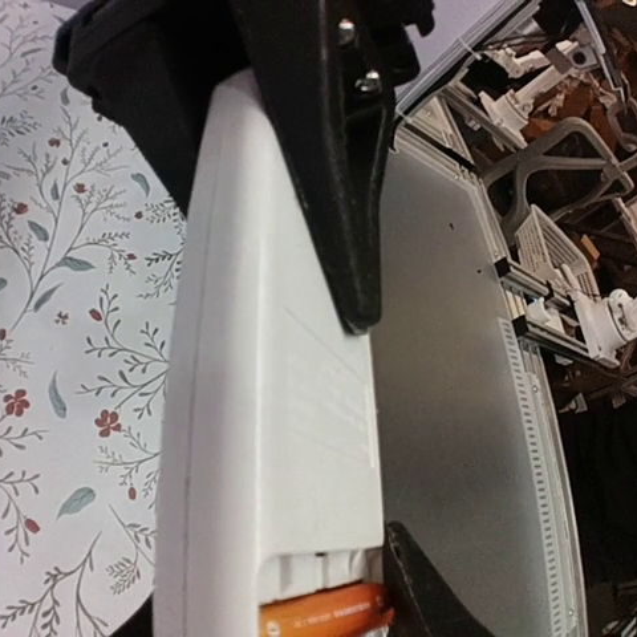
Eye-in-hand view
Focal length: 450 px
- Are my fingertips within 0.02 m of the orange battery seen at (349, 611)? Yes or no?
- No
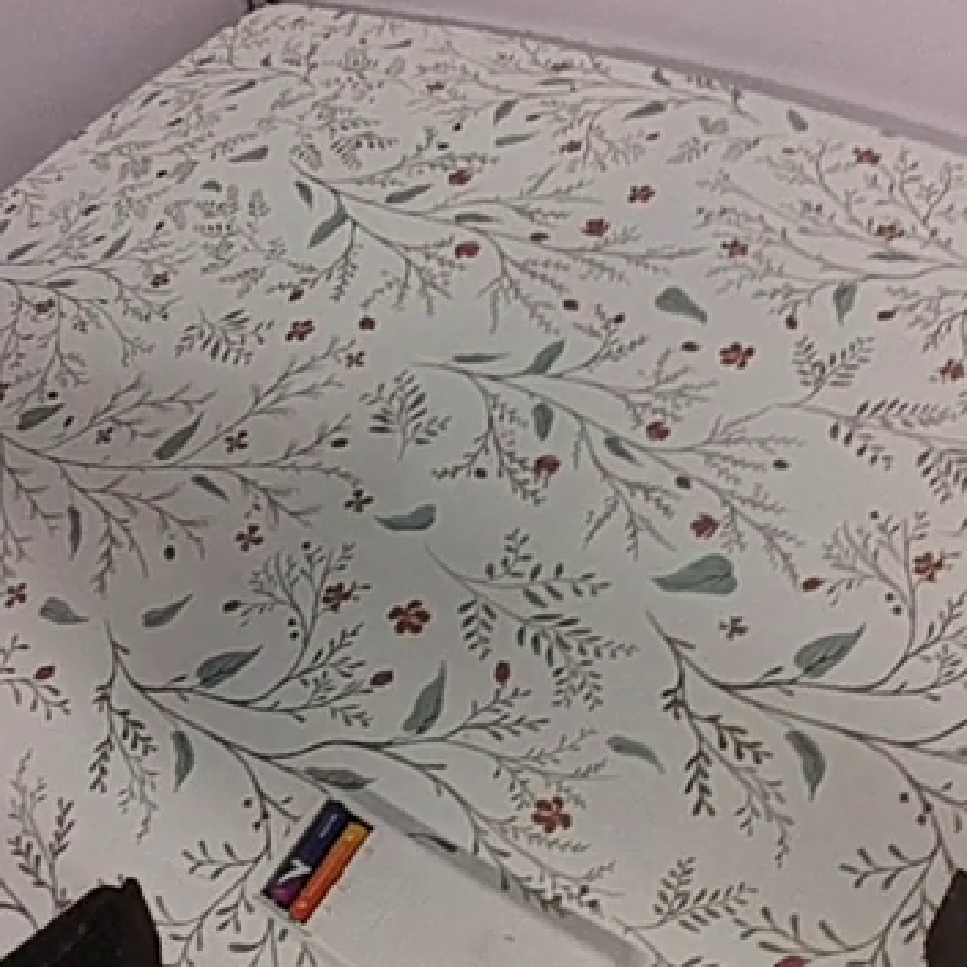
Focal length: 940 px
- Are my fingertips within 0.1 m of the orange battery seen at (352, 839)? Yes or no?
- No
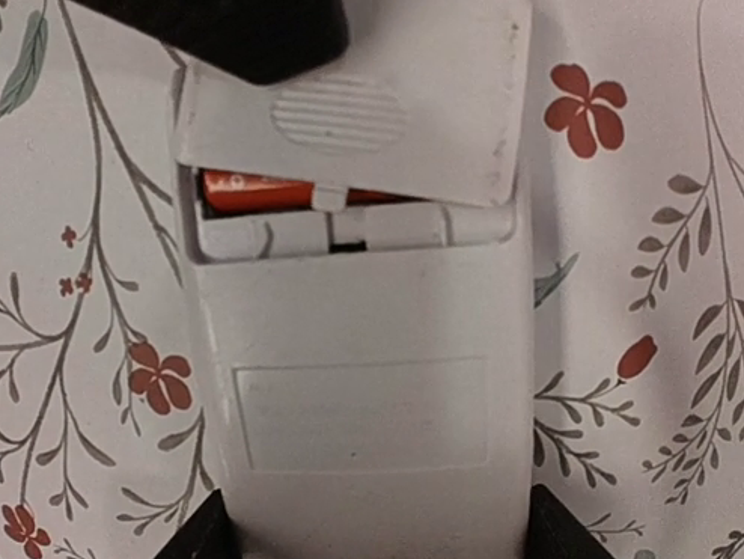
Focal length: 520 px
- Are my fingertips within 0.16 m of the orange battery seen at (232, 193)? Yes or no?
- Yes
